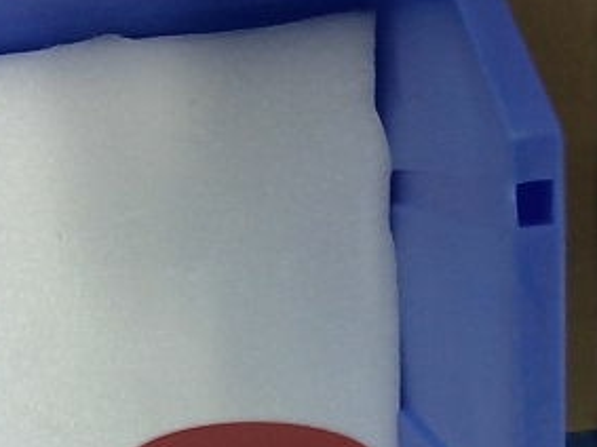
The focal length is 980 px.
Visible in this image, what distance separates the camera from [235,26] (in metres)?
0.33

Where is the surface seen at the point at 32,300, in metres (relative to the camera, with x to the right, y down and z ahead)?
(-0.090, 0.026, 0.325)

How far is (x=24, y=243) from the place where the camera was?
12.69 inches

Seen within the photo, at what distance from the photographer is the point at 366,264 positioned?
339 millimetres

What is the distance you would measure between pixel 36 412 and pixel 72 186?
0.261 ft

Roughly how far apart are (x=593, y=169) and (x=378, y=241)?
9.0cm

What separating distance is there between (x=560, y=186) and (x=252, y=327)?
0.13 m

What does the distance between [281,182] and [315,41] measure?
0.05m

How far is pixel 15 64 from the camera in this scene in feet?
1.04

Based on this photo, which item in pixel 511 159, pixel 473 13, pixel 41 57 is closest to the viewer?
pixel 511 159

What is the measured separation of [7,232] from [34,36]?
0.06 metres

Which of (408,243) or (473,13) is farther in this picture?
(408,243)

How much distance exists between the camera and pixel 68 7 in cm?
30.4

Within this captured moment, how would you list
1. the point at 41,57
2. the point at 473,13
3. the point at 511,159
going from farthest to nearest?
the point at 41,57
the point at 473,13
the point at 511,159

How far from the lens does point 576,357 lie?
380 mm

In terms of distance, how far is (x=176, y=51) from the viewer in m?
0.32

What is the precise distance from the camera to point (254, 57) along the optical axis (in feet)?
1.07

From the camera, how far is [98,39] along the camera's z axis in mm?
320

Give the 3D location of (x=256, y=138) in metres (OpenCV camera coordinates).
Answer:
(-0.014, -0.028, 0.329)

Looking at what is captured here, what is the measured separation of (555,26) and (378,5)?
78 millimetres

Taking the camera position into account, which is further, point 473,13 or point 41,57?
point 41,57

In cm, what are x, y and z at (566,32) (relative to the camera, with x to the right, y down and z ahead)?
(9.3, -6.6, 36.9)

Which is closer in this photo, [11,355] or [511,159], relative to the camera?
[511,159]
